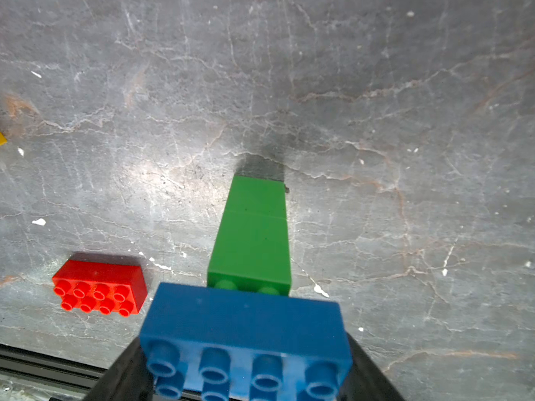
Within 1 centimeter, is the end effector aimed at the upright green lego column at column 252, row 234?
nope
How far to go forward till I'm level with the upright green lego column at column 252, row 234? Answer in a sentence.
It's 3 centimeters.
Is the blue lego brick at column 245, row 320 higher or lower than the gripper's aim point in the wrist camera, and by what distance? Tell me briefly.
Looks like 2 centimeters up.
